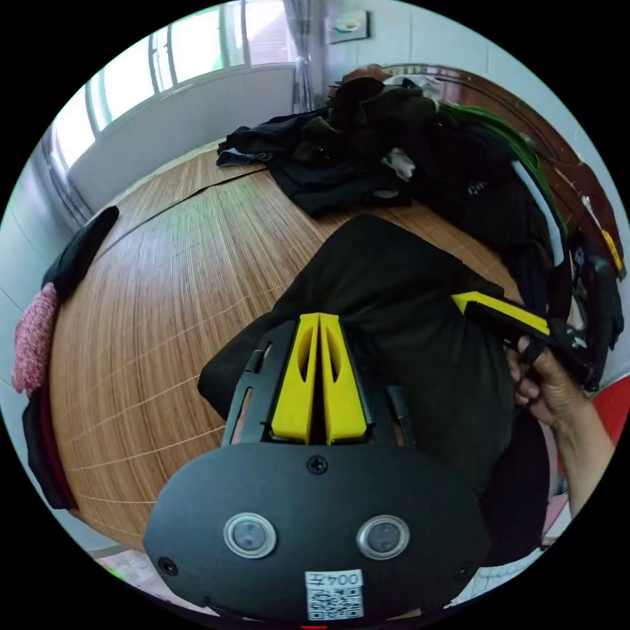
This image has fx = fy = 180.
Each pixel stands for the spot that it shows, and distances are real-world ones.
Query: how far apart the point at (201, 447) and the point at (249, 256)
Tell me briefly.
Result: approx 0.471 m
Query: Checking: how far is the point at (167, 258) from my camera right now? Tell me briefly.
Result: Estimated at 0.477 m.
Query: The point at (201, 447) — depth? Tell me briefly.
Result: 0.263 m from the camera.
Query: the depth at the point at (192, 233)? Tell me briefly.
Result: I'd estimate 0.527 m.
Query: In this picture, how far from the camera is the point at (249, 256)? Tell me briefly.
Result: It's roughly 0.466 m from the lens.
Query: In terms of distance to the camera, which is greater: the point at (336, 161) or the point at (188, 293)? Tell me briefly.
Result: The point at (336, 161) is the farther one.
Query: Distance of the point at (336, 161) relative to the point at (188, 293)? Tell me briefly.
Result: Best guess: 0.773 m.
